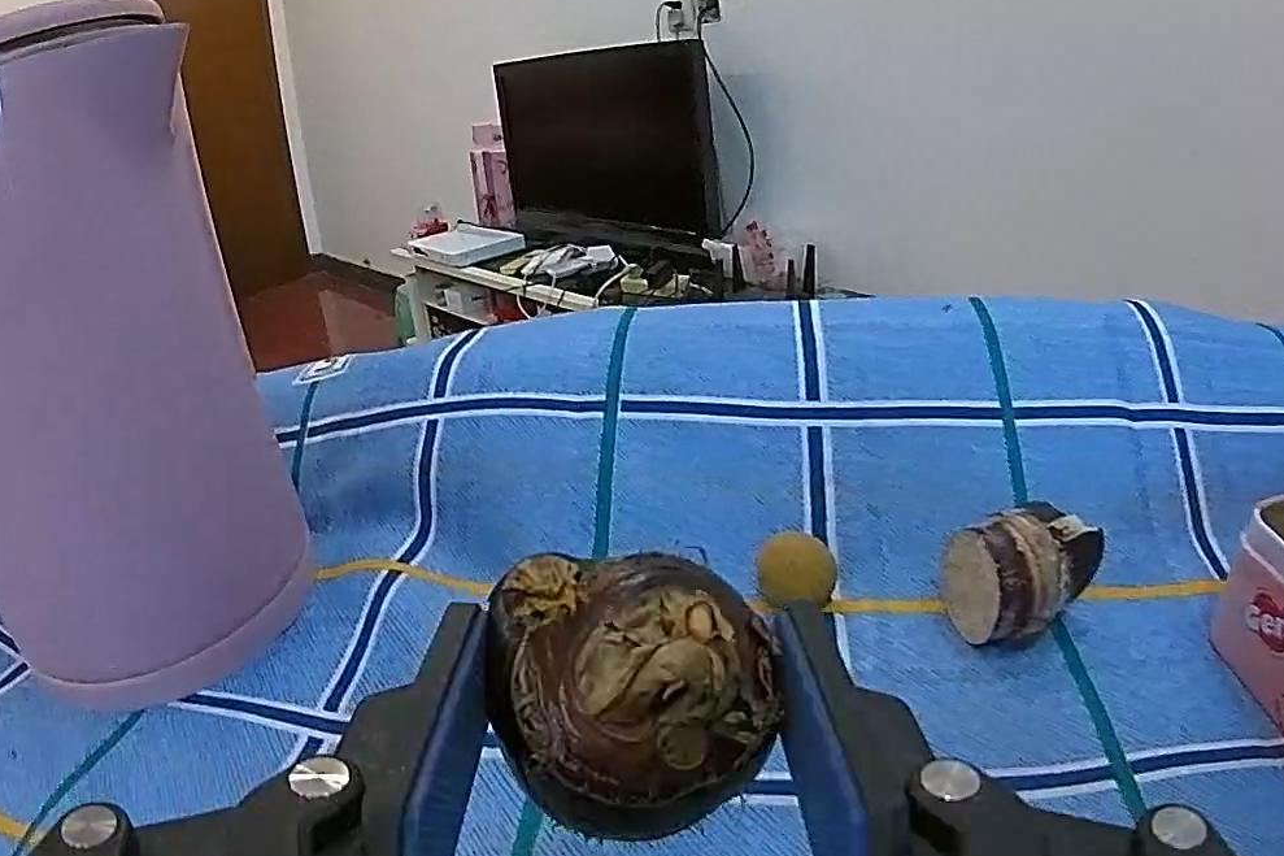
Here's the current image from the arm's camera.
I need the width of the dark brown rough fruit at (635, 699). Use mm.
approx. 38 millimetres
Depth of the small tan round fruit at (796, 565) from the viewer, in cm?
approx. 25.0 centimetres
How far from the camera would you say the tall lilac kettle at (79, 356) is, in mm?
approx. 195 millimetres
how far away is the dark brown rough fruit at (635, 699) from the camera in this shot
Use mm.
approx. 95 millimetres
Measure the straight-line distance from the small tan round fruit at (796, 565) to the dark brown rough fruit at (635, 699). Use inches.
approx. 6.5 inches
